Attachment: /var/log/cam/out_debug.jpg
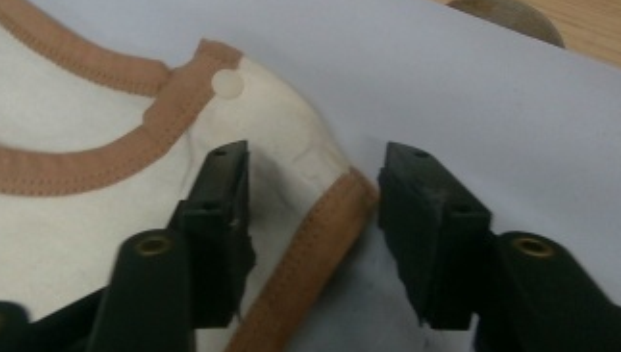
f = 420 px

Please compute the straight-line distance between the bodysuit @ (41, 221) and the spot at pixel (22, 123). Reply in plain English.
Around 3.2 cm, point to point.
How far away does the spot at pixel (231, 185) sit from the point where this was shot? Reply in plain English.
7.5 cm.
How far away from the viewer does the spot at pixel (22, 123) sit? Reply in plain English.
It's about 11.3 cm away.
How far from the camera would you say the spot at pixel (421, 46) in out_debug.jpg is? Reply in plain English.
I'd say 13.4 cm.
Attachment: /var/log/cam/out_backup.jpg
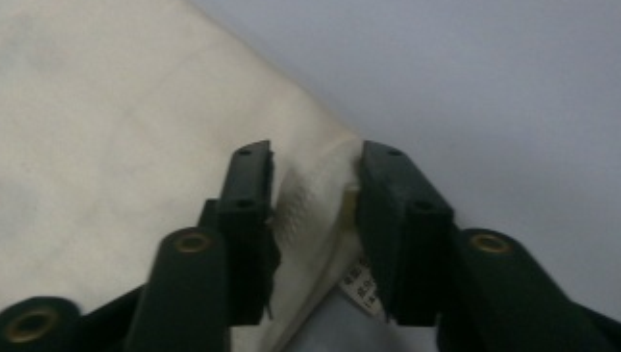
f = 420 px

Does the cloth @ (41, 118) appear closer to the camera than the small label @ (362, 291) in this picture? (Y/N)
N
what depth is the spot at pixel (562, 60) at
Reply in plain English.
13.0 cm.
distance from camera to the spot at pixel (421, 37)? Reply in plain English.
13.5 cm or so.
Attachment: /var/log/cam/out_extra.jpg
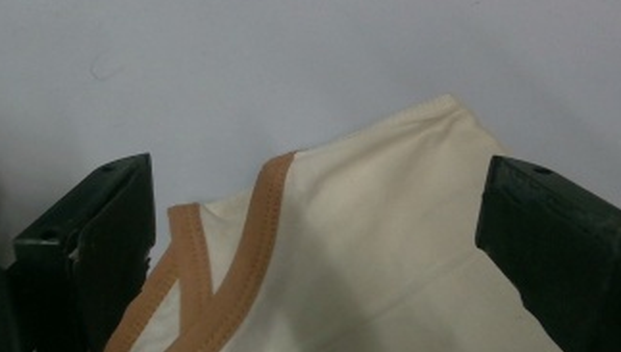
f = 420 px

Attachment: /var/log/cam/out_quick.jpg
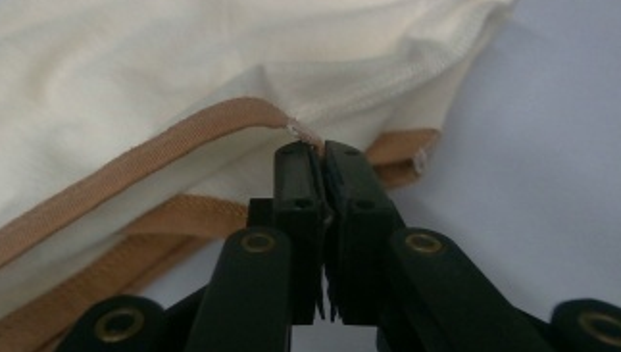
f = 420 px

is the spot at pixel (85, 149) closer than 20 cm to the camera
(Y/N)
Y
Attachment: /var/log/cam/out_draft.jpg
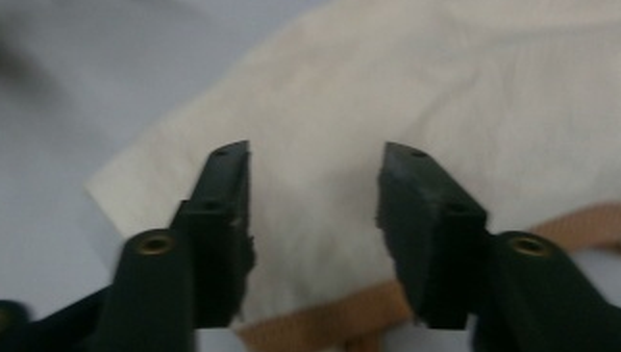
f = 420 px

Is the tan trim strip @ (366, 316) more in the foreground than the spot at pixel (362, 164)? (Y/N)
Y
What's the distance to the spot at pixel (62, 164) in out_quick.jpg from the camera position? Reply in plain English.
That's 9.4 cm.
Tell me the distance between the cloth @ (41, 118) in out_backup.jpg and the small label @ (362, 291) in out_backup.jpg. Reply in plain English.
10.8 cm
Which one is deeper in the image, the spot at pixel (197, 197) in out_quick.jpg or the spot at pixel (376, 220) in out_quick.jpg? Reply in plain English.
The spot at pixel (197, 197) in out_quick.jpg is deeper.
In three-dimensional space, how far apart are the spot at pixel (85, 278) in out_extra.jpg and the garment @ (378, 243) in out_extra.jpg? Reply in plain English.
Just about 10.5 cm.
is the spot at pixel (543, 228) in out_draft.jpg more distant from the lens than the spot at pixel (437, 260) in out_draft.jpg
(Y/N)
Y
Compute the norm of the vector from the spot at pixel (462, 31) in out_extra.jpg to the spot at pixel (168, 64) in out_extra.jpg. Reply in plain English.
13.8 cm
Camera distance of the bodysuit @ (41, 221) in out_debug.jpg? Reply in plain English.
The camera is 10.3 cm from the bodysuit @ (41, 221) in out_debug.jpg.
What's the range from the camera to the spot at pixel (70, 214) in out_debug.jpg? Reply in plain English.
The camera is 10.4 cm from the spot at pixel (70, 214) in out_debug.jpg.
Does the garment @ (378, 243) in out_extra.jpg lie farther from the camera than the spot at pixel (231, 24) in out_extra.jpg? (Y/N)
N
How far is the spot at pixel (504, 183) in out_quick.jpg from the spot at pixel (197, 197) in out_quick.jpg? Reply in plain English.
Roughly 9.4 cm.
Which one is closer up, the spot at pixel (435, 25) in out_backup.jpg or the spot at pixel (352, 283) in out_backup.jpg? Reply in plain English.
That's the spot at pixel (352, 283) in out_backup.jpg.
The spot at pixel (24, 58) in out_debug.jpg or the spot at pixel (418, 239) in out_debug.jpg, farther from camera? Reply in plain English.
The spot at pixel (24, 58) in out_debug.jpg sits farther back.
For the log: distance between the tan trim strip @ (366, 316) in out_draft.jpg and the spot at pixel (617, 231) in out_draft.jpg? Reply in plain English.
Roughly 8.1 cm.
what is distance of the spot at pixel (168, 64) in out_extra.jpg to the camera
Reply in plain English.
It's roughly 20.0 cm from the lens.
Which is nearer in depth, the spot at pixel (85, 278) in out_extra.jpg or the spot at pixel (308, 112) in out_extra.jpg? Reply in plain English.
The spot at pixel (85, 278) in out_extra.jpg is nearer the lens.
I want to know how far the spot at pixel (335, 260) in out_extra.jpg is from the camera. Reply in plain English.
14.8 cm from the camera.
